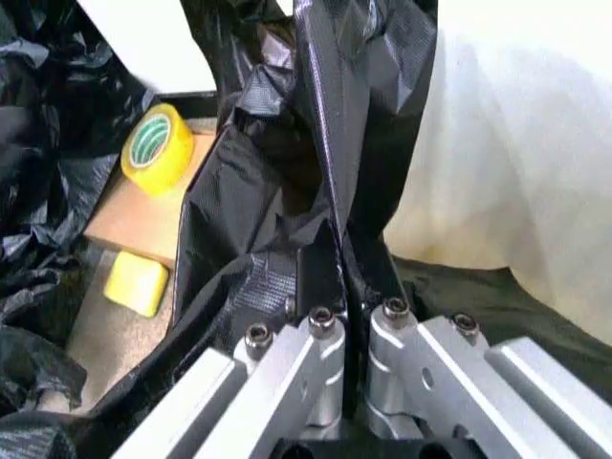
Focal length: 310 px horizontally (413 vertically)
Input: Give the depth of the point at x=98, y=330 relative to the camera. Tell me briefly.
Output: Somewhere near 546 mm.
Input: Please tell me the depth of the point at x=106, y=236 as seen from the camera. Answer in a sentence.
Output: I'd estimate 549 mm.
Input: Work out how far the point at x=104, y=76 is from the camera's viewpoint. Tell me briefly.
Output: 631 mm, roughly.
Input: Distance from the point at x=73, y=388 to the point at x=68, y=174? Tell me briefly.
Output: Straight line: 277 mm.
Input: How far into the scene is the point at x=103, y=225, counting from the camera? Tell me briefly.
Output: Roughly 561 mm from the viewpoint.
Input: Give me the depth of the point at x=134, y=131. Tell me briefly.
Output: 564 mm, roughly.
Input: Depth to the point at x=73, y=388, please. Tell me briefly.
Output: About 493 mm.
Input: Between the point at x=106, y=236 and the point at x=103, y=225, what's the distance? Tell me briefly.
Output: Just about 23 mm.
